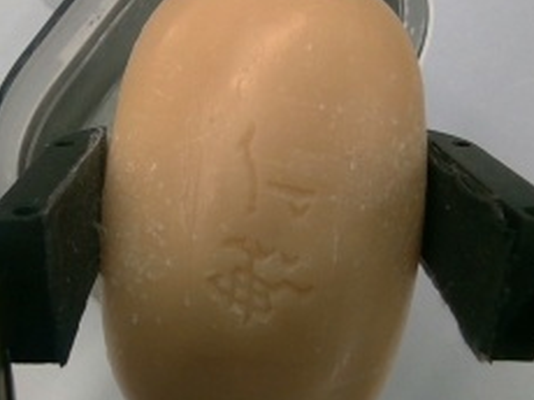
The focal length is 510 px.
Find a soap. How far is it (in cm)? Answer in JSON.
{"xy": [268, 166], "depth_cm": 8.0}
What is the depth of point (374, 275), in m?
0.09
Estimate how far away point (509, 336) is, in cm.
7.7
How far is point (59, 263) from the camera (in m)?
0.08
